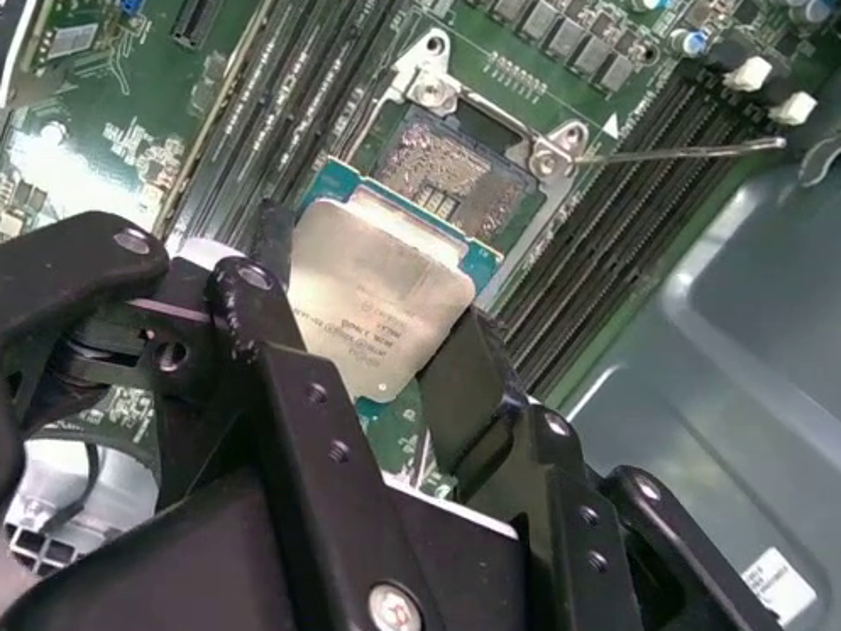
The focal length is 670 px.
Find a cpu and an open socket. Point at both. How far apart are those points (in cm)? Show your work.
Cpu: pixel (371, 303), depth ≈ 14.6 cm
Open socket: pixel (464, 168), depth ≈ 22.5 cm
Difference across the image ≈ 6.0 cm
Depth difference = 22.5 - 14.6 = 7.9 cm
Total distance = √(difference across the image² + depth difference²) = √(6.0² + 7.9²) = 9.9 cm
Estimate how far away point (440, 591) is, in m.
0.08
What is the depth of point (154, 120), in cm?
21.8
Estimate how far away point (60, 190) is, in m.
0.23
